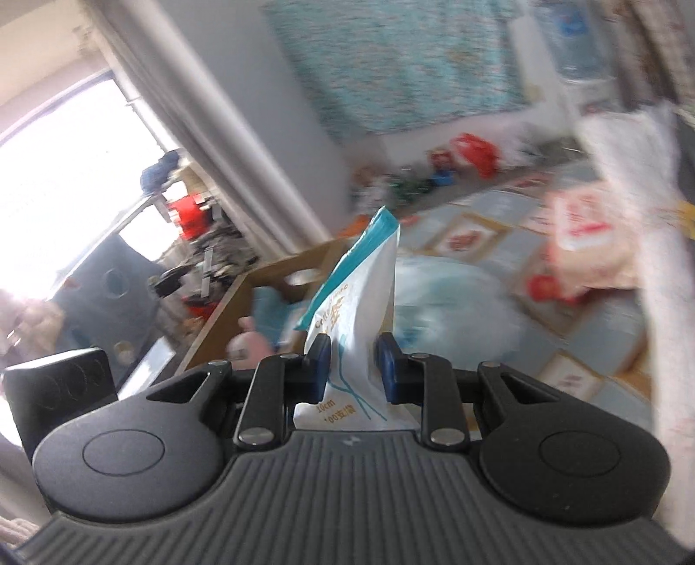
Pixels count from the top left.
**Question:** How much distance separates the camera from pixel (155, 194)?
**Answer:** 7.2 ft

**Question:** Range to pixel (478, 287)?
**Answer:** 1.1 ft

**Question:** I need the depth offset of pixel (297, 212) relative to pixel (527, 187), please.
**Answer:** 4.1 ft

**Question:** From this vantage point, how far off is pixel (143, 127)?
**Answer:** 8.0 ft

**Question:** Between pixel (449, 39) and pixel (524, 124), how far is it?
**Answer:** 2.0 ft

